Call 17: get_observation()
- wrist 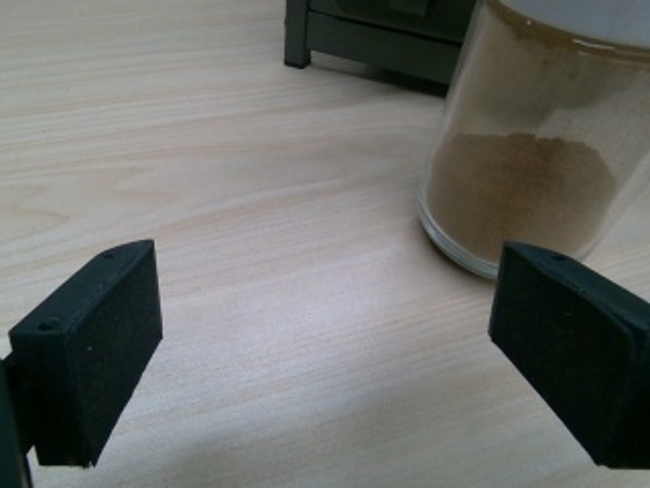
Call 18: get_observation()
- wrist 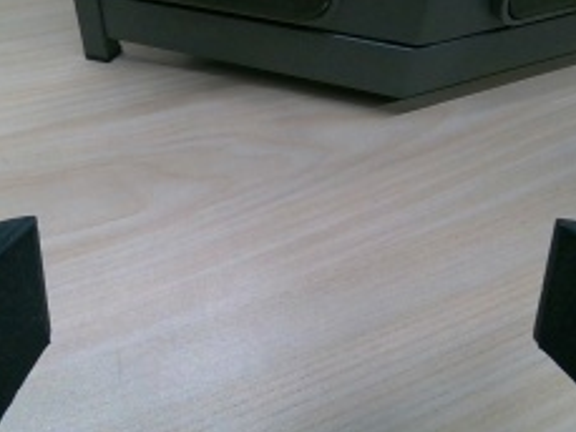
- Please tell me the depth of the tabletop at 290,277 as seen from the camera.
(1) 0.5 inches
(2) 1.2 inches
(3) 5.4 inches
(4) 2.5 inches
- (3)
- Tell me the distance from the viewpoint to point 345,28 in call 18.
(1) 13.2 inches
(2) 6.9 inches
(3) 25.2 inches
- (2)
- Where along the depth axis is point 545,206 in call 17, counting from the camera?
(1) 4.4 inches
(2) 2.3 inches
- (1)
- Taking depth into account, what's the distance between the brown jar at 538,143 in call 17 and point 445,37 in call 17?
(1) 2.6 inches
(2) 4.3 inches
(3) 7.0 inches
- (2)
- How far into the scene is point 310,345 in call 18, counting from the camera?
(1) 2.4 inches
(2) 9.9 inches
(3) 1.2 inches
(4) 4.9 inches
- (4)
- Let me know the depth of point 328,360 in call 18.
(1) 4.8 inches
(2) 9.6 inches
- (1)
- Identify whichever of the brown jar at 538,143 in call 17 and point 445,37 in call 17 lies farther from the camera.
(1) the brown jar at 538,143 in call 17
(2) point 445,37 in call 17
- (2)
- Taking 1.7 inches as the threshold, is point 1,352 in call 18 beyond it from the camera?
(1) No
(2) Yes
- (2)
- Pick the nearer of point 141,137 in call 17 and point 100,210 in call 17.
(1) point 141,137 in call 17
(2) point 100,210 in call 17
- (2)
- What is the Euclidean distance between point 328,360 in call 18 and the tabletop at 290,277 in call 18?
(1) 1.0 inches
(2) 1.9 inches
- (1)
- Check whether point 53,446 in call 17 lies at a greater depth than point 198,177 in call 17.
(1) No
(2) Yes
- (1)
